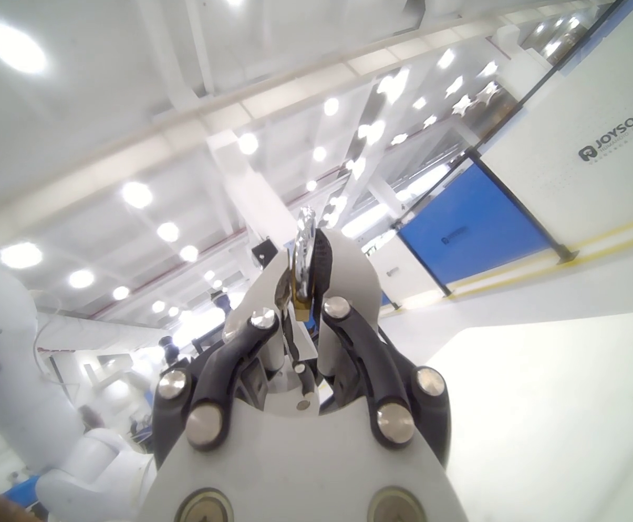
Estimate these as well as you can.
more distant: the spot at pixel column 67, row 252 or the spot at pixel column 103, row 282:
spot at pixel column 103, row 282
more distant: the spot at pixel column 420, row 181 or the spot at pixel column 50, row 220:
spot at pixel column 420, row 181
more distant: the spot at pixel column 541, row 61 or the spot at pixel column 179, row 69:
spot at pixel column 541, row 61
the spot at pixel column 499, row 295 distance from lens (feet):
7
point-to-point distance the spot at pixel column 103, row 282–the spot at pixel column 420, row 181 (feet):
24
